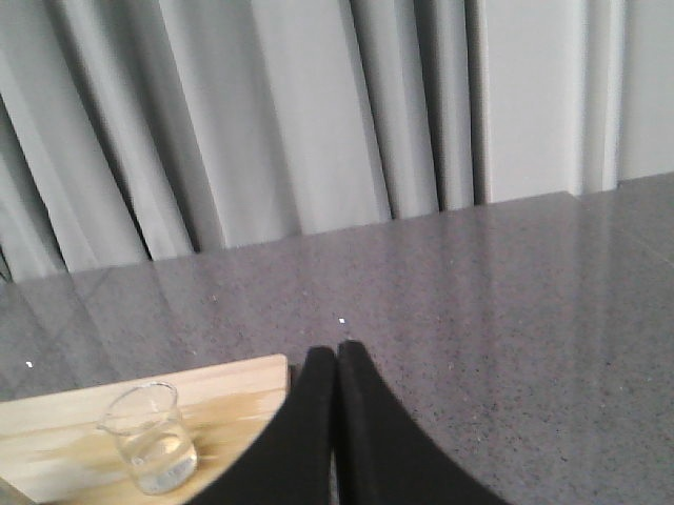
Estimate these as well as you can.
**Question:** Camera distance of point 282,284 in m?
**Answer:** About 0.640 m.

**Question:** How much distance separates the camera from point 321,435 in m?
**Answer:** About 0.078 m.

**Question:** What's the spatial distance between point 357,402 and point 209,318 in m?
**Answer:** About 0.535 m.

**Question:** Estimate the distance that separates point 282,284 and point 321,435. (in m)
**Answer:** About 0.566 m.

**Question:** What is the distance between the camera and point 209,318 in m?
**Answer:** About 0.595 m.

